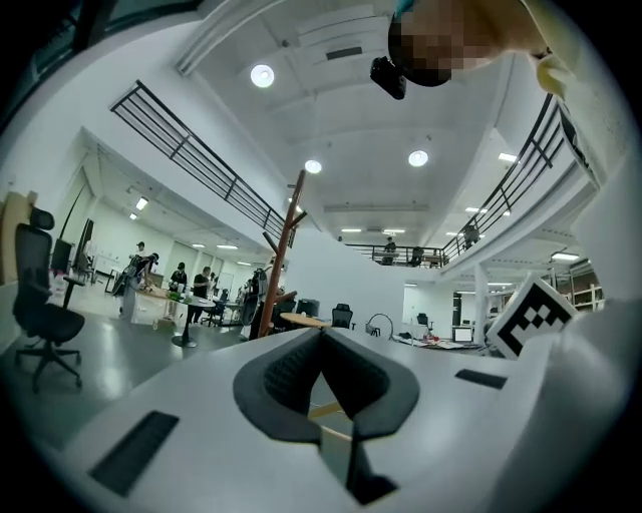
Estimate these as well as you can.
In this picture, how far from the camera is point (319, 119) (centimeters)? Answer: about 381.0 cm
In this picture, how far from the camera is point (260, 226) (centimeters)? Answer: about 467.0 cm
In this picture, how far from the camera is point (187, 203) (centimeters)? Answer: about 257.2 cm
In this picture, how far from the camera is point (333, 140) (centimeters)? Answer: about 446.8 cm
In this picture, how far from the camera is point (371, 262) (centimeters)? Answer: about 501.5 cm
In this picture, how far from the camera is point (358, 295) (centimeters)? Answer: about 472.8 cm
